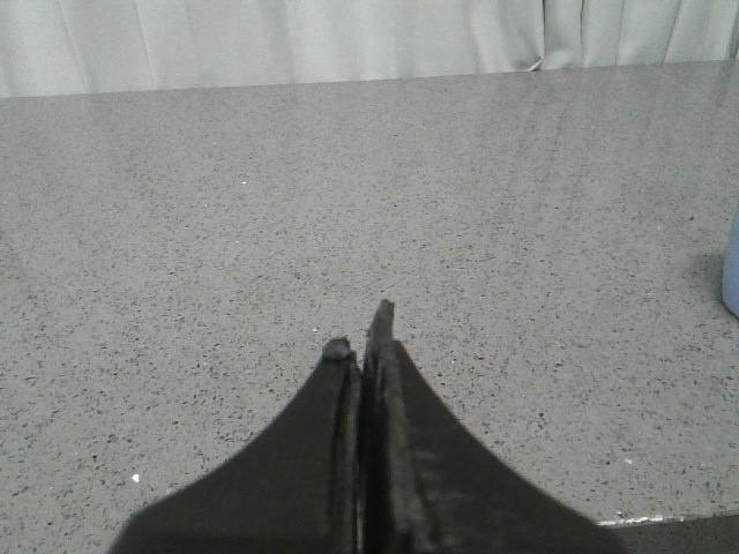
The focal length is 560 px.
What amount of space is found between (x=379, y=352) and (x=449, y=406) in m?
0.23

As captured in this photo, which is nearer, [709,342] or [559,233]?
[709,342]

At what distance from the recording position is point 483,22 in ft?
2.49

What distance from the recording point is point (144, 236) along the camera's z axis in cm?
47.8

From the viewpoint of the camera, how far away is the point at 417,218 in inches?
19.19

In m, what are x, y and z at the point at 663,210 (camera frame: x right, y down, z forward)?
(0.249, -0.035, 0.485)

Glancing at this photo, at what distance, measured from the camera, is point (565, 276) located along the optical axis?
416 mm

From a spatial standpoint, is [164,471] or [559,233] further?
[559,233]

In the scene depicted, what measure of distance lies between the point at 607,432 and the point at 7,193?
55.4cm

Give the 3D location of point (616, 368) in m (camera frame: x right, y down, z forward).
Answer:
(0.147, 0.070, 0.342)

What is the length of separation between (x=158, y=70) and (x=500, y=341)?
616 millimetres

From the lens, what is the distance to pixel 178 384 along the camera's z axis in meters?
0.34

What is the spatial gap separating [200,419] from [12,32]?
0.65 m

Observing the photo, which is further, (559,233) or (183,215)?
(183,215)

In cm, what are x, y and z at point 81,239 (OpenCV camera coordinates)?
(-24.1, -1.0, 47.6)

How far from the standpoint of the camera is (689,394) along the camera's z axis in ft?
1.07

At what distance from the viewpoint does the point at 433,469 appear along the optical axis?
72 mm

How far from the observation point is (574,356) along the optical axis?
352 mm

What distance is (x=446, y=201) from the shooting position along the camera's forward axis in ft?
1.68

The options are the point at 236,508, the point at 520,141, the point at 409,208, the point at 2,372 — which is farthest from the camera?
the point at 520,141

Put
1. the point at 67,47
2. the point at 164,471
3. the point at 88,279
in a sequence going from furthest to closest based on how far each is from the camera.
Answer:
the point at 67,47 > the point at 88,279 > the point at 164,471

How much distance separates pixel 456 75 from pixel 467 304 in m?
0.49

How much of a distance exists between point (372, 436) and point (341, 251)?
0.36 m
